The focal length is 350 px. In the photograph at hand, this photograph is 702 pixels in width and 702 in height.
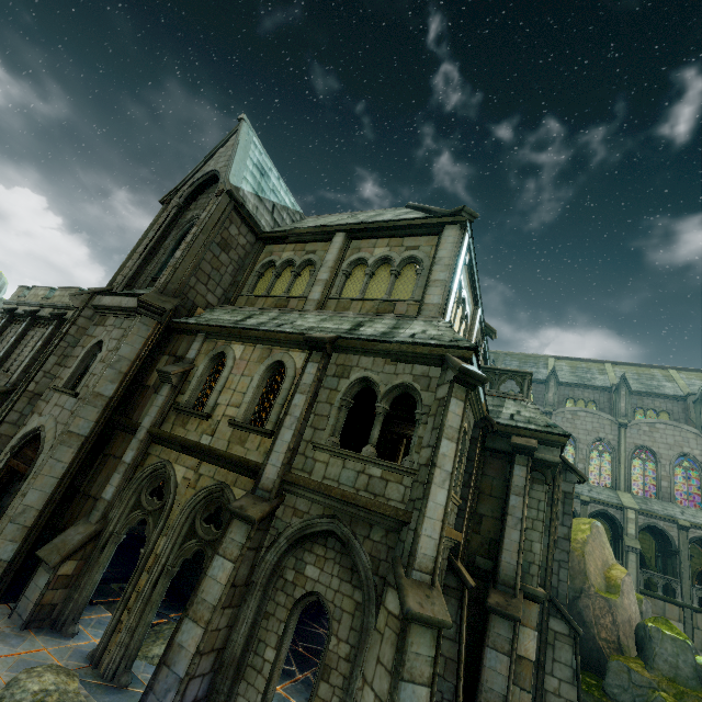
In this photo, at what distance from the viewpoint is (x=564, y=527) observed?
36.1 feet

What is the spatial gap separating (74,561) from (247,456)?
5026 millimetres

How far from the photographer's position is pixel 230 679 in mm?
6562

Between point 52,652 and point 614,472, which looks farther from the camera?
point 614,472

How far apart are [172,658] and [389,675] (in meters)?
3.90

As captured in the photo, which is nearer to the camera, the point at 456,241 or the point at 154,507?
the point at 154,507

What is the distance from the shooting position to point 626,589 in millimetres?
12789

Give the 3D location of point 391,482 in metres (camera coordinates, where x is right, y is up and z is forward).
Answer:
(0.81, -2.64, 7.07)

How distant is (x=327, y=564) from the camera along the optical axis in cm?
706

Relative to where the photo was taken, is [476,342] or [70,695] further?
[476,342]

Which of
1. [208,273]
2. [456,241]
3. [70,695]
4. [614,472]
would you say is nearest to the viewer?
[70,695]

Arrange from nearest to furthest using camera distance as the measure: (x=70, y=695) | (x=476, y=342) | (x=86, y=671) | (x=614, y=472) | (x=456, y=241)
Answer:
(x=70, y=695)
(x=86, y=671)
(x=456, y=241)
(x=476, y=342)
(x=614, y=472)

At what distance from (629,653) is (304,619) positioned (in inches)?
451

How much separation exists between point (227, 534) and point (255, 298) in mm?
8951

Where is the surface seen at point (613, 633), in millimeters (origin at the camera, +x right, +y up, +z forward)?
(8613, -9260, 11508)

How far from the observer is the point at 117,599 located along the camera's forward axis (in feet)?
34.8

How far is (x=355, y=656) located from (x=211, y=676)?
2.79 metres

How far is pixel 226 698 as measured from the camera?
21.5 feet

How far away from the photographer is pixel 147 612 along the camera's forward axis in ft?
25.6

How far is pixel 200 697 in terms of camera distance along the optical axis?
6.30 meters

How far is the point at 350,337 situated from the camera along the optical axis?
938cm

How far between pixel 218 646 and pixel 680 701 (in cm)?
1174

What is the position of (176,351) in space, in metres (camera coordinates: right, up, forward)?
(-5.90, -0.02, 11.84)
